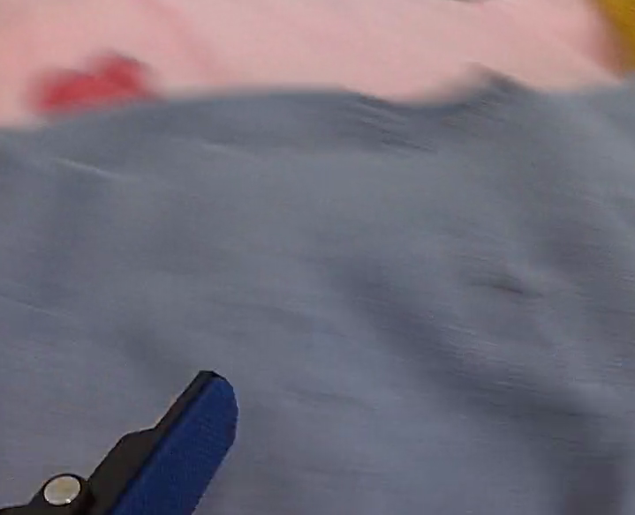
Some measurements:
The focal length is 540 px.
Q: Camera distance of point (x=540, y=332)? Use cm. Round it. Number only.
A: 16
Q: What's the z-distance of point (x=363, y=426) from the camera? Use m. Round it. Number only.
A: 0.15
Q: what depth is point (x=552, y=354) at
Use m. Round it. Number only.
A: 0.16
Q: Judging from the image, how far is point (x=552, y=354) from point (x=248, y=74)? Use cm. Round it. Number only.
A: 25
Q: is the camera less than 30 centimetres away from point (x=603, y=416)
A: yes
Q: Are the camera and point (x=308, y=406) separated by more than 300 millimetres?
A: no
